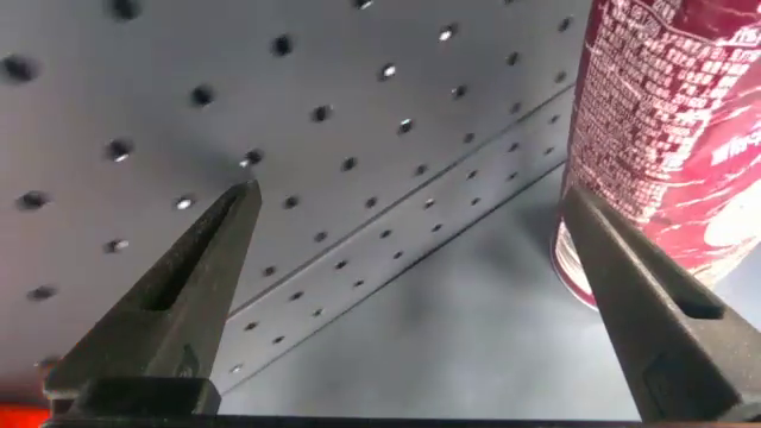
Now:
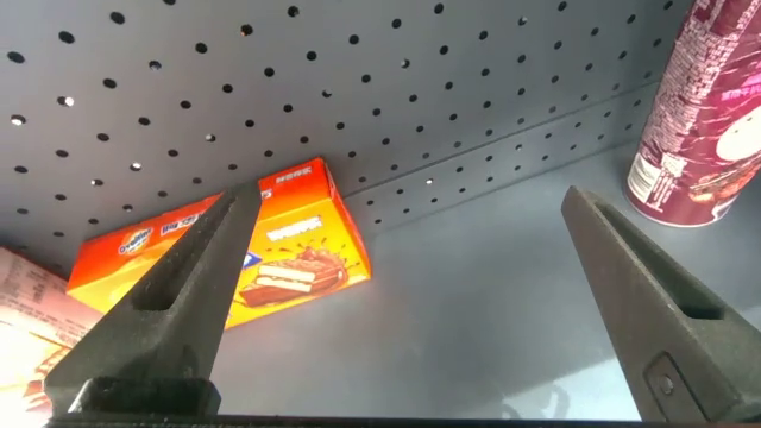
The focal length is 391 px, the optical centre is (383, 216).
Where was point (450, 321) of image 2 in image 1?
out of view
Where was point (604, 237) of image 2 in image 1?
on the gripper
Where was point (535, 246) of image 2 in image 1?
[434, 400]
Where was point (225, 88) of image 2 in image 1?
out of view
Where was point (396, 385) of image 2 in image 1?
out of view
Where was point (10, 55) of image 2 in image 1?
out of view
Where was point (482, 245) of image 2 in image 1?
[351, 411]
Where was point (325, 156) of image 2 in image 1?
out of view
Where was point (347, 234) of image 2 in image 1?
out of view
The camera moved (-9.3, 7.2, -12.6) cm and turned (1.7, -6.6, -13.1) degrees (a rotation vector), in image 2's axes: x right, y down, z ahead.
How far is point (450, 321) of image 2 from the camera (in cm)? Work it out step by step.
Same point in image 1: out of view, so can't triangulate
Depth ≈ 27.6 cm
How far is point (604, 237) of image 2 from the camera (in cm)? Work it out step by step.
Same point in image 1: it moves with the camera, so can't triangulate
Depth ≈ 10.3 cm
